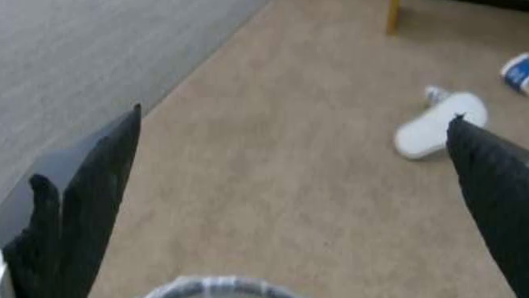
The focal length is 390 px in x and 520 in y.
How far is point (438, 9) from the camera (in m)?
1.824
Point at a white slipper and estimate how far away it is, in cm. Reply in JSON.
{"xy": [422, 136], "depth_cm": 91.5}
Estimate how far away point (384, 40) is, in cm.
149.0
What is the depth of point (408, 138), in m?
0.924
